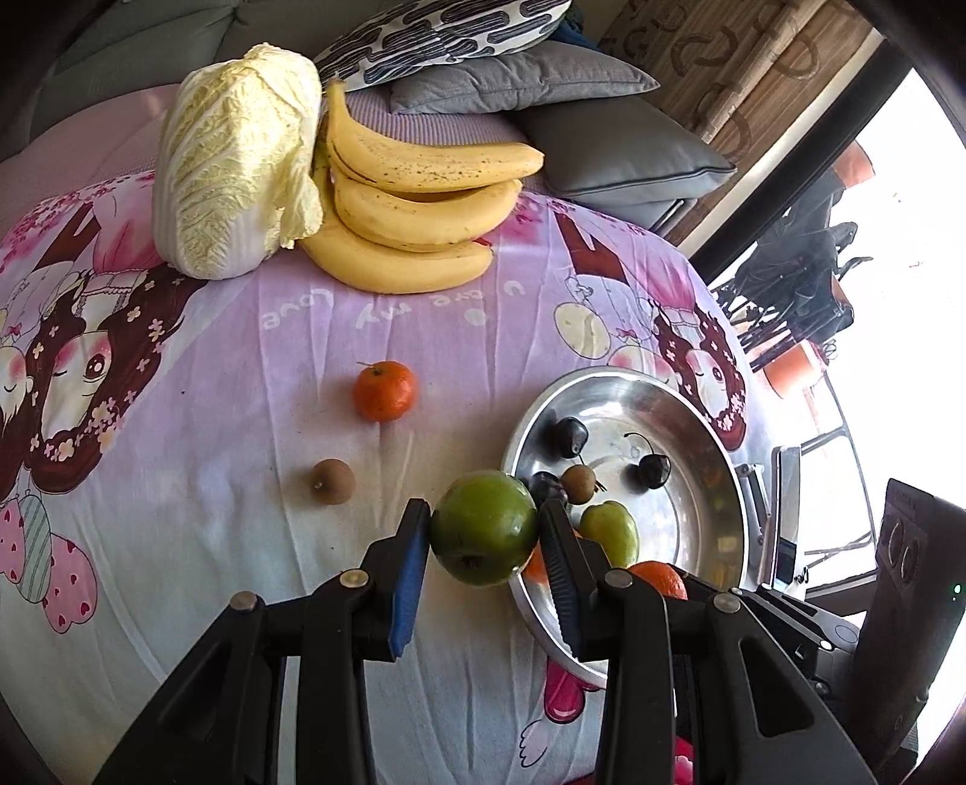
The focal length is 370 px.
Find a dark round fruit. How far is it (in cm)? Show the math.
Position in the image: (568, 432)
Opposite edges: (566, 417), (575, 456)
Size in pixels = √((575 − 566)² + (456 − 417)²) = 40 px
Real size ≈ 2.7 cm
Distance from the camera = focal length × real size / size in pixels = 370 × 2.7 / 40 = 25.0 cm
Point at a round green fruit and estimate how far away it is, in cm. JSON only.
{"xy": [484, 522], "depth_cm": 10.6}
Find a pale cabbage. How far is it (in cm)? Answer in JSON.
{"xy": [236, 192], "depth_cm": 14.0}
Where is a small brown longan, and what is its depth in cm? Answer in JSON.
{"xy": [333, 480], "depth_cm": 17.7}
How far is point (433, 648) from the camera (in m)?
0.169
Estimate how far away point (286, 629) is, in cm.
6.4
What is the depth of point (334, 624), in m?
0.062
